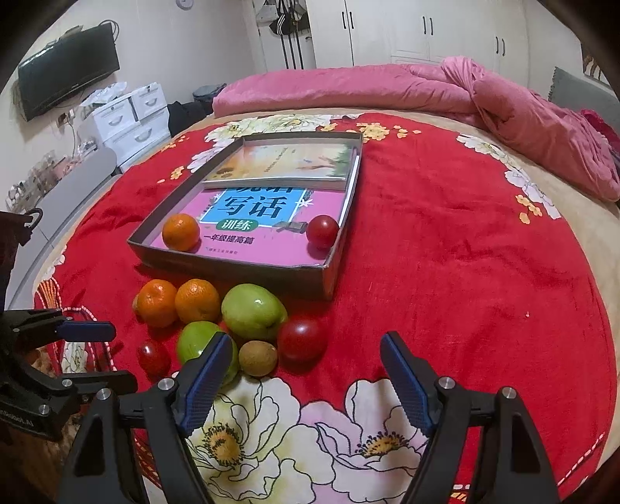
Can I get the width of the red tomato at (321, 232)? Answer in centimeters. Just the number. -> 2.7
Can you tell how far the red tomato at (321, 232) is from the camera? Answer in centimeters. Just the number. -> 19.1
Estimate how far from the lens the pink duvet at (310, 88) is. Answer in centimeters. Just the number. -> 59.5
